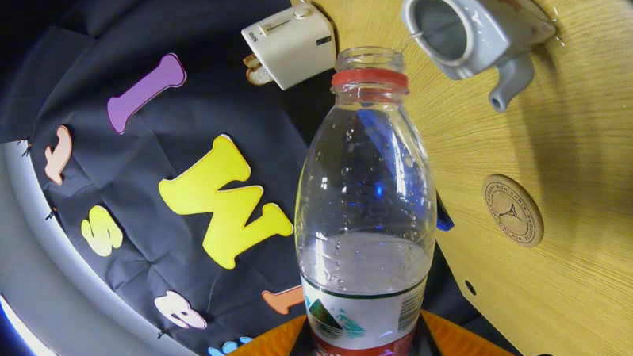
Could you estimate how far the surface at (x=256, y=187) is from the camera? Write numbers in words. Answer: twenty-six inches
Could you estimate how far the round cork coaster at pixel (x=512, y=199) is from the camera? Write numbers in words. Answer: nine inches
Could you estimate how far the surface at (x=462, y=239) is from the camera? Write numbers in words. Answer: eighteen inches
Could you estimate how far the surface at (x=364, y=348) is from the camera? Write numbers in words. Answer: three inches
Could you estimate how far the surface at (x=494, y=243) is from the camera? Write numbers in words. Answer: thirteen inches
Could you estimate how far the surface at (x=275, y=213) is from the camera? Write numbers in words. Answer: twenty-six inches
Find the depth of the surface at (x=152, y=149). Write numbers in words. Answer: twenty-six inches
